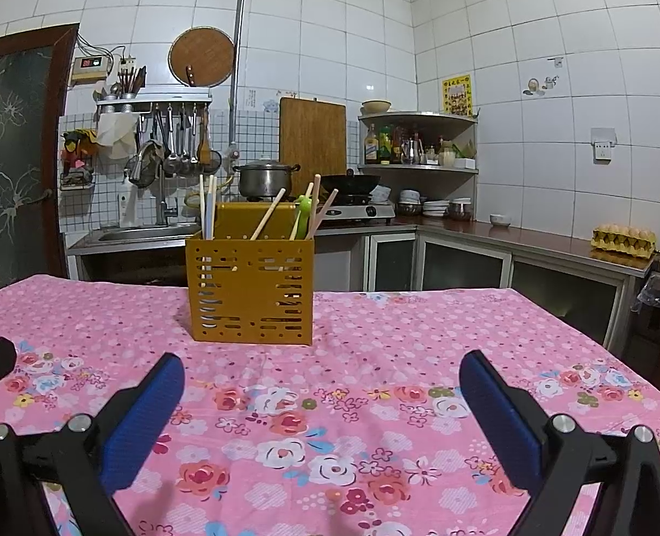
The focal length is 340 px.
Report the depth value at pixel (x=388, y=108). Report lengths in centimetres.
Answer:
Approximately 191.0cm.
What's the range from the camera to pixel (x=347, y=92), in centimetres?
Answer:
Close to 190.4cm.
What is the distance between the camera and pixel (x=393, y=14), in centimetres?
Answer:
About 194.2cm.
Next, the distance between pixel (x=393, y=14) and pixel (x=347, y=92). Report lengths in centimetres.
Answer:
Estimated: 86.4cm.
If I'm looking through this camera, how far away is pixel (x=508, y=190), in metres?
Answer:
It's about 1.699m away.
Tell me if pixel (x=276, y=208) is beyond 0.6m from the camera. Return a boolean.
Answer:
False
